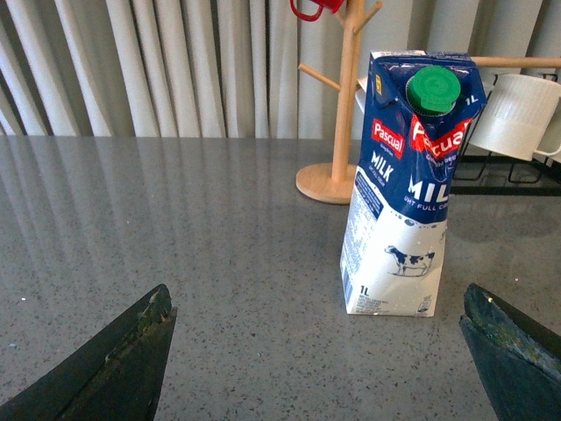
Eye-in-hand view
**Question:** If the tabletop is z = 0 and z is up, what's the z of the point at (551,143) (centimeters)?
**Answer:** 8.6

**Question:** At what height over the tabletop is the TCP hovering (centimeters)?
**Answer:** 15.2

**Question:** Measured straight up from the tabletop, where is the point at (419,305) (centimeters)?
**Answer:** 1.7

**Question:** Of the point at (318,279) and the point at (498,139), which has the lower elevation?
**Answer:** point at (318,279)

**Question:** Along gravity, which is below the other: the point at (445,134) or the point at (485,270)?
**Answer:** point at (485,270)

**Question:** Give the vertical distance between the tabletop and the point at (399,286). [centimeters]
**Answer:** 4.4

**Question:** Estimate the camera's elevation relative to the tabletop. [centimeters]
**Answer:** 22.0

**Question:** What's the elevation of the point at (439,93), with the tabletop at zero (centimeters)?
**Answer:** 18.3

